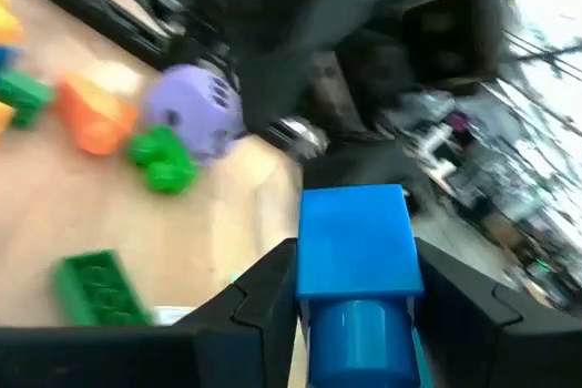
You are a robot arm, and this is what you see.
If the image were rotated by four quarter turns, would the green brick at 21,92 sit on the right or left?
left
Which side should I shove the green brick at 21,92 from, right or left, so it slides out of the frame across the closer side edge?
right
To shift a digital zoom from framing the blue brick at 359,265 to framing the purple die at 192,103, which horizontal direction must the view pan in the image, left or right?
left
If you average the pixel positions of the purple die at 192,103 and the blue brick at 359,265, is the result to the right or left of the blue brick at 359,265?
left
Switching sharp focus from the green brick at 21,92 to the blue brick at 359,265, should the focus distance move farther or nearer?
nearer
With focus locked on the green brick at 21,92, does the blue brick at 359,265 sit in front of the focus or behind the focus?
in front of the focus
